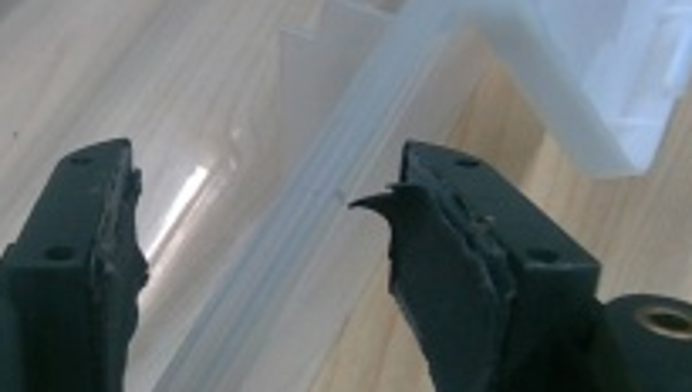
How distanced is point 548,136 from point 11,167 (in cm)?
15.8

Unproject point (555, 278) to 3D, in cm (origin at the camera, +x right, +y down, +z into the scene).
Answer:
(2.1, 0.9, 8.1)

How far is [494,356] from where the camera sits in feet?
0.274

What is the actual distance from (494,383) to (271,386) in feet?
0.333

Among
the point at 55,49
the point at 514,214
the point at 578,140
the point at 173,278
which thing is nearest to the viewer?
the point at 514,214

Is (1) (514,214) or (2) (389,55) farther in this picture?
(2) (389,55)

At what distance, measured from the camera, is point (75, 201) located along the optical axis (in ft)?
0.290

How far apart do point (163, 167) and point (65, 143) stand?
33 mm

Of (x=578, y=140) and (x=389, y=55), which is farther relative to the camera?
(x=578, y=140)

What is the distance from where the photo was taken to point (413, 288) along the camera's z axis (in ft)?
0.341

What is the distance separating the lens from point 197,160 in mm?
213

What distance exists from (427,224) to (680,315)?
0.100 ft

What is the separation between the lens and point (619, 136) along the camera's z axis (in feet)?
0.492

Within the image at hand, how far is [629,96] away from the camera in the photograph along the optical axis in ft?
0.520

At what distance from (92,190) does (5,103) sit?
0.153 meters

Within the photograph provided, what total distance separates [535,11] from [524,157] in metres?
0.094

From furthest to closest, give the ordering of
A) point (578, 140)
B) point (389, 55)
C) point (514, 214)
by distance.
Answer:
point (578, 140) → point (389, 55) → point (514, 214)

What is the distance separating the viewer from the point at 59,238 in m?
0.080

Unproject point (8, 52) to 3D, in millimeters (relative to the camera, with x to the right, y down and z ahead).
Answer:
(-114, -49, 233)

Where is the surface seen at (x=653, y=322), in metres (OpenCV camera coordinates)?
(0.030, 0.013, 0.080)

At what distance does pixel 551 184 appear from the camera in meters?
0.217

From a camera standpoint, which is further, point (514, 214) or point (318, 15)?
point (318, 15)

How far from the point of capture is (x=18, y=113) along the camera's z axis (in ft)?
0.719
